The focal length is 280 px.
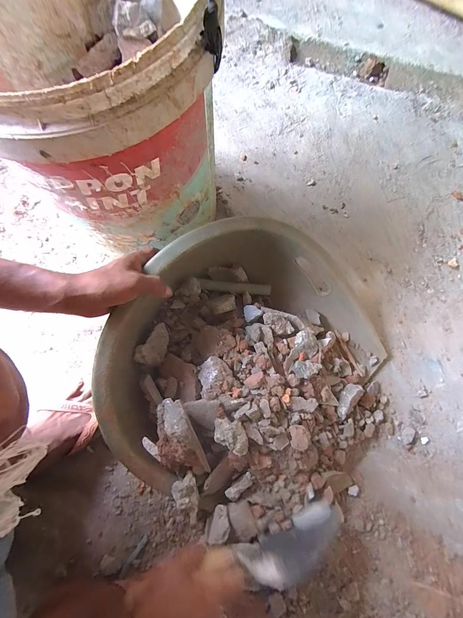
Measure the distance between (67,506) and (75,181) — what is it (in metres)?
0.49

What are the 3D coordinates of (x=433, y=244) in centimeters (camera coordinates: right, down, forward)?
(41.7, -13.2, 57.9)

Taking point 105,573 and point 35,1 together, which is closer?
point 35,1

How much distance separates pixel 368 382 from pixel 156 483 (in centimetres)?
38.4

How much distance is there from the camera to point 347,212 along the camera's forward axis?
1.928 ft

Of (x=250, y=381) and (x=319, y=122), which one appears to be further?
(x=319, y=122)

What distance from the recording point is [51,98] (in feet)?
0.69

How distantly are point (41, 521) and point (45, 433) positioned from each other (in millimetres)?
144

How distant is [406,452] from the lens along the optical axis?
481mm

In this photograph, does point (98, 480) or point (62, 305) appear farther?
point (98, 480)

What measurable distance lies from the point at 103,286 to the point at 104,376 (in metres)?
0.12

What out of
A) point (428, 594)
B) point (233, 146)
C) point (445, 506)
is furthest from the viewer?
point (233, 146)

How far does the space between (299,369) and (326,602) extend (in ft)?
1.08

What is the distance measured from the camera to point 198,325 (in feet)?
1.53

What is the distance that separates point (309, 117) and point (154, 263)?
545mm

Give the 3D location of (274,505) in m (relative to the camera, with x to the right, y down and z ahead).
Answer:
(0.063, 0.287, 0.410)

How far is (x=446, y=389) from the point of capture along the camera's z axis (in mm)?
509

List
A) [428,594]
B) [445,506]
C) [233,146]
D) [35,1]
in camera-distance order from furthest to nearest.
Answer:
[233,146], [445,506], [428,594], [35,1]

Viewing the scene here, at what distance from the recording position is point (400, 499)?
0.47 meters

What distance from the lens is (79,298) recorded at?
316 mm

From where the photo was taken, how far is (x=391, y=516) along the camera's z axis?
457 millimetres

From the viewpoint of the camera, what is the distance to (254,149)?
2.053ft

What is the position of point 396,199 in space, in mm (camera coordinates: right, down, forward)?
(352, -234, 599)
